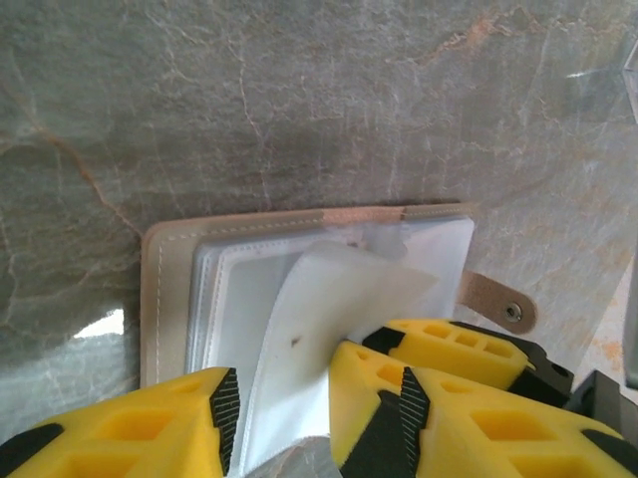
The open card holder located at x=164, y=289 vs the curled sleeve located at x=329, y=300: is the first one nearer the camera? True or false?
True.

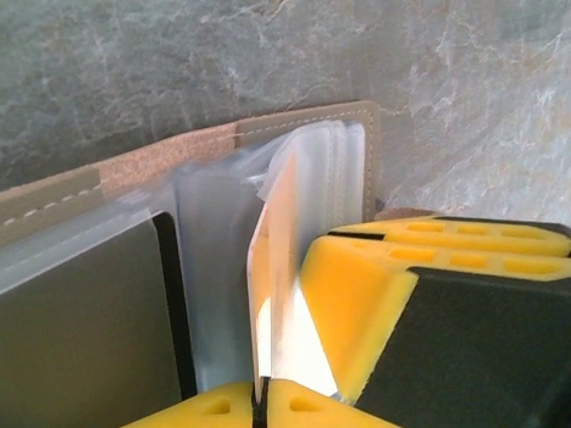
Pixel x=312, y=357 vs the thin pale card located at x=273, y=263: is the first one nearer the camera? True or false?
False.

